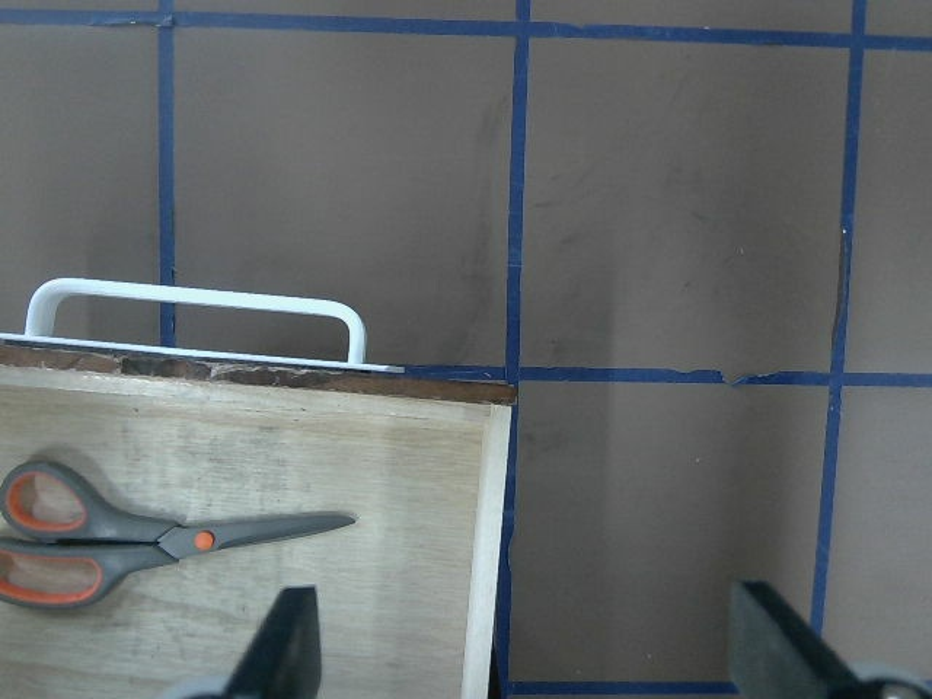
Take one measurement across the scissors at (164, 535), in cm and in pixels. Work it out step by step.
Physical span ≈ 14.9 cm
Edge pixels: (25, 535), (309, 535)
Apparent span = 309 - 25 = 284 px
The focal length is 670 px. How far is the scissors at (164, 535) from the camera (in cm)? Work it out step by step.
Distance = focal length × physical span / apparent span = 670 × 14.9 / 284 = 35.2 cm
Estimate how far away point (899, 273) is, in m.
0.486
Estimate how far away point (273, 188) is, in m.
0.468
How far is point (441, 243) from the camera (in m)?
0.475
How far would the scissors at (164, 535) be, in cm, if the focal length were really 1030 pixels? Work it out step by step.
Distance = focal length × physical span / apparent span = 1030 × 14.9 / 284 = 54.0 cm
